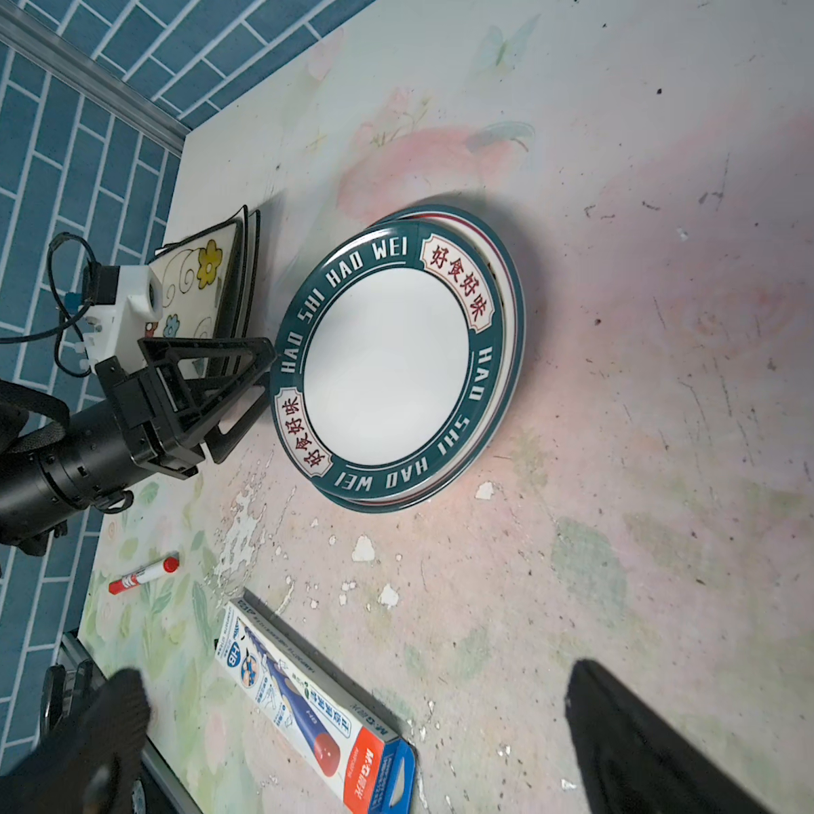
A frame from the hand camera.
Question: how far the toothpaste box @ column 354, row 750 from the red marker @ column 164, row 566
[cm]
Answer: approx 29.2cm

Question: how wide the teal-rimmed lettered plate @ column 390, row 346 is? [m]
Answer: About 0.185m, judging by the image.

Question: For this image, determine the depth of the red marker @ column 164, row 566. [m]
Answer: 0.494m or so.

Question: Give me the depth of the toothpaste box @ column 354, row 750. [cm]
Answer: The camera is 28.8cm from the toothpaste box @ column 354, row 750.

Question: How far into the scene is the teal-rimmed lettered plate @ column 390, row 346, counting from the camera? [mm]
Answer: Approximately 334mm.

